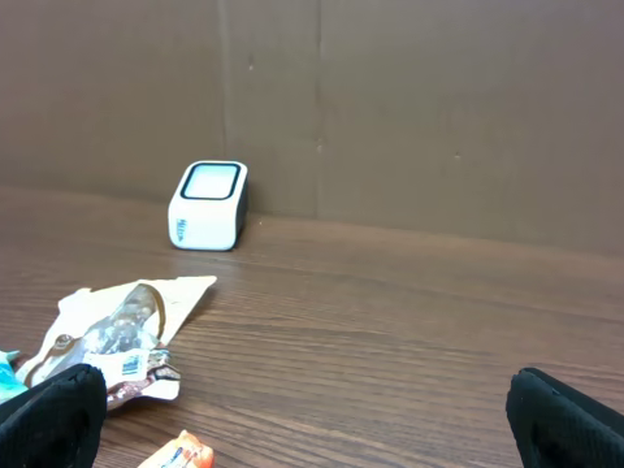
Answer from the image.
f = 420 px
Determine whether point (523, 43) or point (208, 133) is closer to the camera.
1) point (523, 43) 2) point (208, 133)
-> 1)
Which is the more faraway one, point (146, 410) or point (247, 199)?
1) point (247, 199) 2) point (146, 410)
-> 1)
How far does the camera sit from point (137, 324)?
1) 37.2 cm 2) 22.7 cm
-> 1)
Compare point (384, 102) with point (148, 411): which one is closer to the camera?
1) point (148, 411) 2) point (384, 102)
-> 1)
